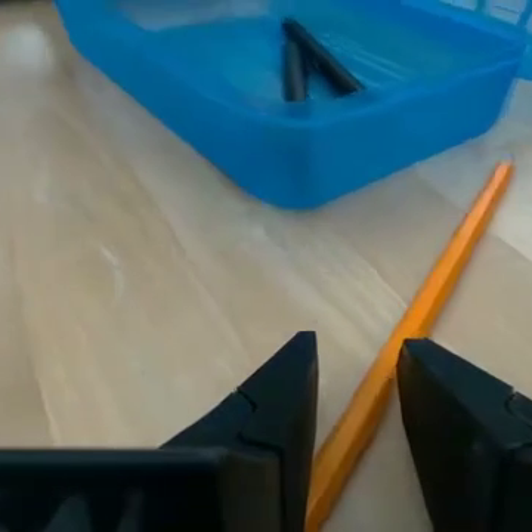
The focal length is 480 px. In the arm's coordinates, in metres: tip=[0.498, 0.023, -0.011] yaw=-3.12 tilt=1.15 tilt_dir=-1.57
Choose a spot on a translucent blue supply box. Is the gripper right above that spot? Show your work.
Translucent blue supply box: at (321, 89)
Spot straight below the gripper: (351, 376)
Error right in the image: about -0.004 m
Error up in the image: about 0.164 m
Image right, in the arm's axes = (cos(yaw), sin(yaw)) = (cos(-3.12), sin(-3.12)) = (-1.000, -0.022)
Image up, in the arm's axes = (-sin(yaw), cos(yaw)) = (0.022, -1.000)
Move = error right * image right + error up * image up = -0.004 * (-1.000, -0.022) + 0.164 * (0.022, -1.000) = (0.008, -0.164) m
Goal = tip + move = (0.498, 0.023) + (0.008, -0.164) = (0.506, -0.141) m
Length of the move = sqrt(0.008^2 + (-0.164)^2) = 0.164 m
Lined up (within 0.02 m)? 0.164 >= 0.02, so no
